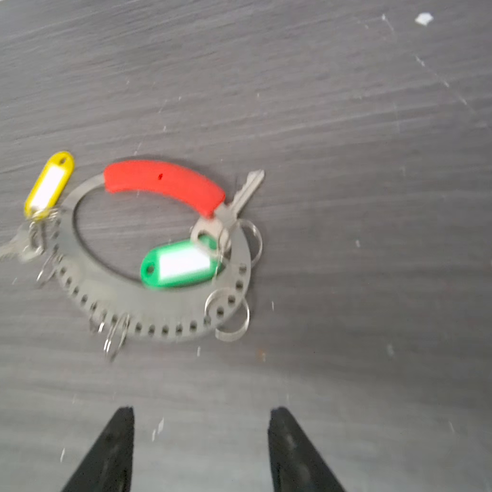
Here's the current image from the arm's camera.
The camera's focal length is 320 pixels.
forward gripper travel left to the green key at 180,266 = 9.1 centimetres
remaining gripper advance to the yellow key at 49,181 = 15.2 centimetres
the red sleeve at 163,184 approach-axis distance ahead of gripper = 12.2 centimetres
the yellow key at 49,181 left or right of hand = Left
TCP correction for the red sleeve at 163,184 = Left by 2.1 centimetres / up by 3.0 centimetres
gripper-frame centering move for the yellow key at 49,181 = Left by 10.2 centimetres / up by 2.3 centimetres
